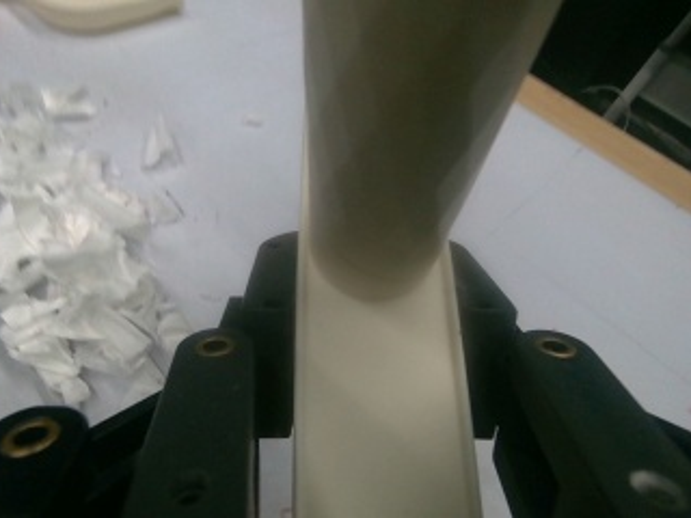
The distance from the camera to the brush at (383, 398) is 7.3 cm.
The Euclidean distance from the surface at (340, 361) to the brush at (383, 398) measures 0.9 cm.
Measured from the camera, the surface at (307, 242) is 9.0 cm away.
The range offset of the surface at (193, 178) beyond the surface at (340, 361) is 19.1 cm.
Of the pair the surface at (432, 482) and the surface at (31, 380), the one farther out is the surface at (31, 380).
